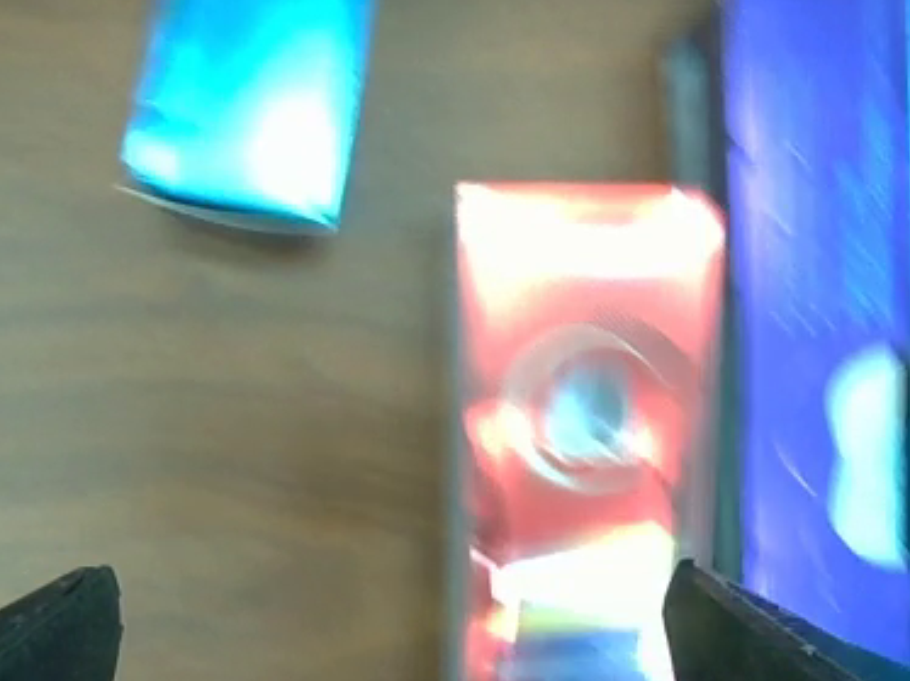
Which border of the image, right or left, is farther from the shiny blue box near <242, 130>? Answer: right
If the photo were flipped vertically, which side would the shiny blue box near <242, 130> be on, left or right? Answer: left
